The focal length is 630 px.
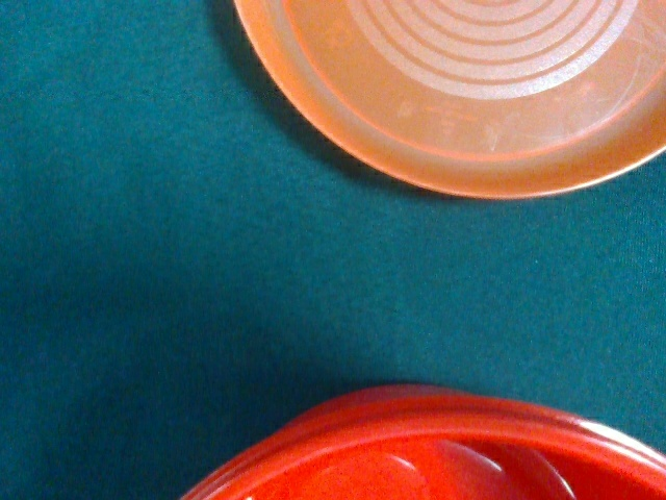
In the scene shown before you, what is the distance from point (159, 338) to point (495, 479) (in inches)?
5.12

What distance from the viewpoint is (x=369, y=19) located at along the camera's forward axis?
224 millimetres

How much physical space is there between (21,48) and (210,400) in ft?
0.470

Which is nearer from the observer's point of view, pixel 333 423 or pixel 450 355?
pixel 333 423

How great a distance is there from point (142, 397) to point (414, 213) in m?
0.118

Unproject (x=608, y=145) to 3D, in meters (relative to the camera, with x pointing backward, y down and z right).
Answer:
(-0.221, -0.036, 0.095)

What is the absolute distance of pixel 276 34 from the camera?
8.68 inches

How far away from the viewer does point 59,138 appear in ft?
0.750

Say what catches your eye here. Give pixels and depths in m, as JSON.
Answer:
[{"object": "flat red plate", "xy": [468, 94], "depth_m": 0.225}]

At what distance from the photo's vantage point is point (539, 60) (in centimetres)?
22.5

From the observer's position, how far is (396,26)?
0.224 metres

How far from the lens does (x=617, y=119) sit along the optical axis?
22.3 cm

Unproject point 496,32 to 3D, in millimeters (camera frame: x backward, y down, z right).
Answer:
(-225, -77, 57)

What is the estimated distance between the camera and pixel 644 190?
22.6 centimetres

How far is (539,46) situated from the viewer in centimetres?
22.5

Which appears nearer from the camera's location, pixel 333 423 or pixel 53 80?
pixel 333 423
